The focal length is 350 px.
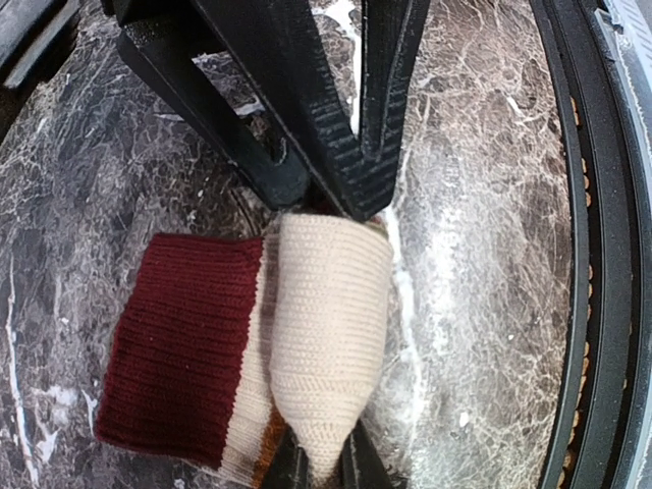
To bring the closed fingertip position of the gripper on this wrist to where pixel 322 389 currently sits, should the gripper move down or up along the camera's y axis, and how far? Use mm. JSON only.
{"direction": "up", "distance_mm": 19}

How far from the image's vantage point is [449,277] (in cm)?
11.7

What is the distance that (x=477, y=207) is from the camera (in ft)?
0.401

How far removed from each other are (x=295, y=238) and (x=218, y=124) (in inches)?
1.67

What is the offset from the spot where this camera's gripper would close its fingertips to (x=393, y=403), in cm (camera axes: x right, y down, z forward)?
(2.3, 0.1, 1.7)

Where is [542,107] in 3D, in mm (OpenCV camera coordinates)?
(106, -65, 133)

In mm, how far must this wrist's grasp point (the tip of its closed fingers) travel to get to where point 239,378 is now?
29

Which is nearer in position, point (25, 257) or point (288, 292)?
point (288, 292)

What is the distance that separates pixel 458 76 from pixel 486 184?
53 mm

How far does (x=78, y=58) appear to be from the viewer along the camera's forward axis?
145 mm

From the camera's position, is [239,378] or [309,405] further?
[239,378]

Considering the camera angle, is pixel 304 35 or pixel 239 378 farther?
pixel 239 378

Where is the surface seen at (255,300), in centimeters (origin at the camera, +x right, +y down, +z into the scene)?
(-1.9, 1.6, 10.5)

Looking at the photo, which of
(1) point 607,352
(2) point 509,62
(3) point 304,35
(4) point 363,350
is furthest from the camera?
(2) point 509,62

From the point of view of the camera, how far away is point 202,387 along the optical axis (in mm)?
95

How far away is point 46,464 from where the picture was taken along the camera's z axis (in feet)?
0.327

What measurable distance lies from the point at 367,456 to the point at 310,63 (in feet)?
0.273

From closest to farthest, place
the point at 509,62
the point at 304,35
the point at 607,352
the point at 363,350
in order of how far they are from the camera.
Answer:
the point at 304,35
the point at 363,350
the point at 607,352
the point at 509,62

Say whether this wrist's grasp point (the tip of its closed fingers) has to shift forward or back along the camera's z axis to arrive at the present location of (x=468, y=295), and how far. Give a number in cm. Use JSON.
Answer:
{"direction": "forward", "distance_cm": 2.5}

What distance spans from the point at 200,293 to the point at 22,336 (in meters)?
0.097

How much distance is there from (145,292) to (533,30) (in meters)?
0.229

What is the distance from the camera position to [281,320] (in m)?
0.084

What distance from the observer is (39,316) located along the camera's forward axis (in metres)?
0.114

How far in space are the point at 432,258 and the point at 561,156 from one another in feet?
0.272

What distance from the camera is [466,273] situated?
0.383ft

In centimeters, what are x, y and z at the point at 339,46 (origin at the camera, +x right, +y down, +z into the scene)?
(1.0, -9.0, 14.0)

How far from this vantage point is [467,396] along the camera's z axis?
0.107 m
